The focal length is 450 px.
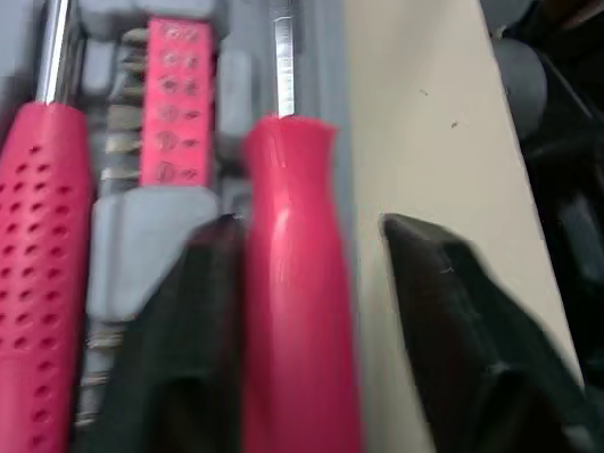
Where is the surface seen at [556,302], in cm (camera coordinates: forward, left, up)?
(13.5, -7.6, -2.3)

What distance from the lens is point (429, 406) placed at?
79mm

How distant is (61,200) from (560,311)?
0.451 ft

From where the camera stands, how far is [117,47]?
10.8cm

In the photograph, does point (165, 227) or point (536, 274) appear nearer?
point (165, 227)

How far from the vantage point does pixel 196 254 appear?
7.6 centimetres

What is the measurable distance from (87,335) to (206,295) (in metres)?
0.037

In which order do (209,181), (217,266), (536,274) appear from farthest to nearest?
(536,274) > (209,181) > (217,266)

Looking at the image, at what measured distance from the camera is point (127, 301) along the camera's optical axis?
0.086 meters

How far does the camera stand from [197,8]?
4.22 inches

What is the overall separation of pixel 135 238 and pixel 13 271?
2.3 cm

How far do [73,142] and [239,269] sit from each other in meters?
0.047

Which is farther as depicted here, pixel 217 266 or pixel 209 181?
pixel 209 181

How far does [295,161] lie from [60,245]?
0.162ft

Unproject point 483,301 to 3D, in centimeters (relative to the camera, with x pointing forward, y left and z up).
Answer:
(6.5, -2.6, -1.1)

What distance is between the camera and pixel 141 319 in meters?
0.064

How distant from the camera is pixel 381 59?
14.7 centimetres

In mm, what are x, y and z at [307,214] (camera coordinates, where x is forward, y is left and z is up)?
(87, -1, 2)

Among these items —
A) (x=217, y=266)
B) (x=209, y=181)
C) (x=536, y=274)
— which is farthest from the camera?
(x=536, y=274)

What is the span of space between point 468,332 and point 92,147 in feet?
0.292

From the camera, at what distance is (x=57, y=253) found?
8.7 centimetres

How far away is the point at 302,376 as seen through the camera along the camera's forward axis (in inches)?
3.04
